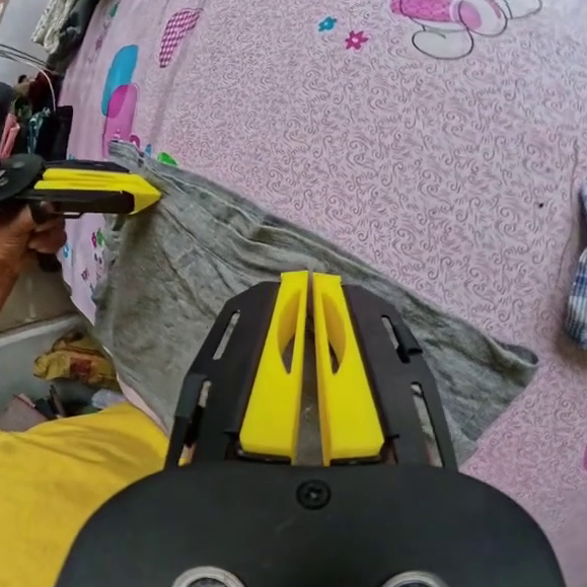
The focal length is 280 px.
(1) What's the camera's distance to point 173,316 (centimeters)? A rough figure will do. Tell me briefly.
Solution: The camera is separated from point 173,316 by 31 cm.
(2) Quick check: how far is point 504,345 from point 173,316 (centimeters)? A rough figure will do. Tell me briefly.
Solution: Going straight from point 504,345 to point 173,316 covers 31 cm.
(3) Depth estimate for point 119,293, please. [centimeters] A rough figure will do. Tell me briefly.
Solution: Looking through the camera, point 119,293 is about 36 cm away.
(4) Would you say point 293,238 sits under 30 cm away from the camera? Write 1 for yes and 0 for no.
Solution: 1
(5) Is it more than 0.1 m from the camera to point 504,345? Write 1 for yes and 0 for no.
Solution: 1
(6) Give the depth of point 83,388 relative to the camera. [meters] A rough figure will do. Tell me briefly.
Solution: From the viewpoint of this photo, point 83,388 is 1.88 m away.
